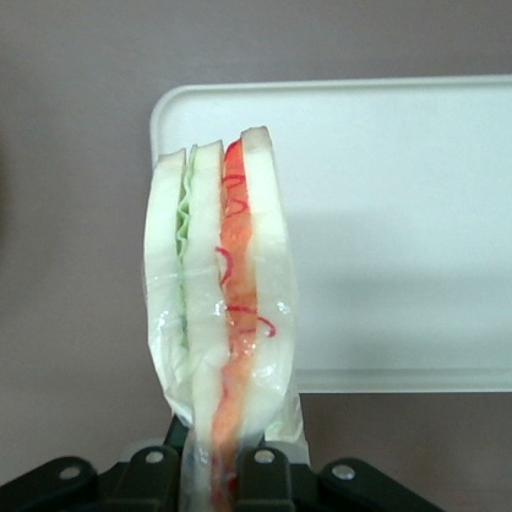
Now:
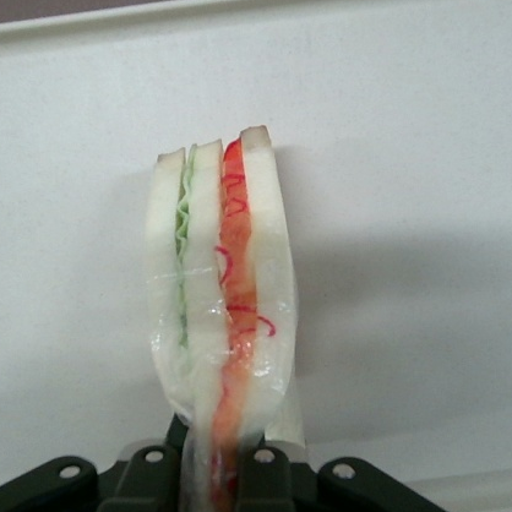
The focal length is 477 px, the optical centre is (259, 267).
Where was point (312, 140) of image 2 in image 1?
[431, 160]
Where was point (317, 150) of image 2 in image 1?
[433, 166]
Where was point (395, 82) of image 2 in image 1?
[481, 133]
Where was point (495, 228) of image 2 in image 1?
out of view
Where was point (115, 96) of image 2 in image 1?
[326, 124]
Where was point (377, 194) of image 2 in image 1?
[463, 194]
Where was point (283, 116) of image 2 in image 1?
[417, 146]
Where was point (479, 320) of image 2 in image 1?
out of view
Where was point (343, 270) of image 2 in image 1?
[437, 235]
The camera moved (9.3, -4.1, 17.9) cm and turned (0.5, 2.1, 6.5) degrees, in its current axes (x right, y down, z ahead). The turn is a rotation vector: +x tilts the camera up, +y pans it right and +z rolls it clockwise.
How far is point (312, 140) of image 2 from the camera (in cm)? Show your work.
Same point in image 1: (431, 160)
Lens distortion: small
Without the rotation = (431, 160) rotated by (-0.5, -2.1, -6.5) degrees = (398, 148)
Shift in x = 398 − 312 = 86 px
Pixels from centre = 398 − 259 = 139 px
Depth = (focal length × move right − pixels from centre × move ahead) / shift = (477 × 9.3 − 139 × 17.9) / 86 = (4436.1 − 2488.1) / 86 = 1948 / 86 = 22.7 cm
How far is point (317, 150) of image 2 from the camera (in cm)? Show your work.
Same point in image 1: (433, 166)
Lens distortion: small
Without the rotation = (433, 166) rotated by (-0.5, -2.1, -6.5) degrees = (401, 154)
Shift in x = 401 − 317 = 84 px
Pixels from centre = 401 − 259 = 142 px
Depth = (focal length × move right − pixels from centre × move ahead) / shift = (477 × 9.3 − 142 × 17.9) / 84 = (4436.1 − 2541.8) / 84 = 1894.3 / 84 = 22.6 cm
